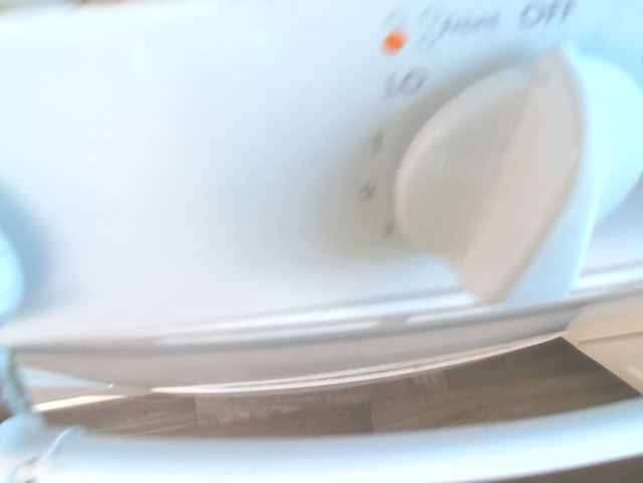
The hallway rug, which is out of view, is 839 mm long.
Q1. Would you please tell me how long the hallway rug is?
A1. The hallway rug is 839 mm long.

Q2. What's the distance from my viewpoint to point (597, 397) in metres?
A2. 1.029 metres

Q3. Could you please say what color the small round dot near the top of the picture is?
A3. Orange

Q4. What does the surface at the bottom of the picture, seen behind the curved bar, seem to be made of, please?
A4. It seems to be made of wood or a wood-look material.

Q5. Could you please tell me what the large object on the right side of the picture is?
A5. It is a white control knob on a stove.

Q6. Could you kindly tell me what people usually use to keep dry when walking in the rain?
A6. An umbrella or a raincoat

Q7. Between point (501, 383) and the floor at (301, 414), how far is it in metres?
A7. 0.337 metres

